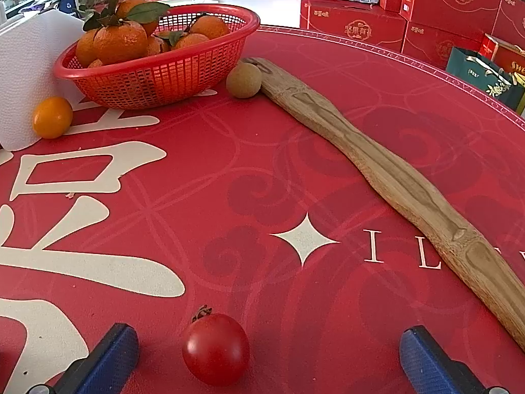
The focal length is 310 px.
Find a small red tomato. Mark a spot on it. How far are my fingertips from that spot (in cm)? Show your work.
Where the fingertips would meet: pixel (270, 324), depth ≈ 12.9 cm
Small red tomato: pixel (215, 349), depth ≈ 9.2 cm
Ahead = object depth − fingertip depth = 9.2 − 12.9 = -3.7 cm
Right of the fingertips ≈ -1.7 cm
Down from the fingertips ≈ -0.2 cm
Straight-line distance = √(ahead² + right² + down²) = √((-3.7)² + (-1.7)² + (-0.2)²) = 4.1 cm
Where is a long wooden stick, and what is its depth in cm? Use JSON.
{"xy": [417, 204], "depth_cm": 14.2}
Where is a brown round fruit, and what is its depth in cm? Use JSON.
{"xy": [243, 79], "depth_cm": 19.7}
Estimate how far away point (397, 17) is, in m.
0.944
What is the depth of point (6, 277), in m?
0.124
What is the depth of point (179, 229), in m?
0.142
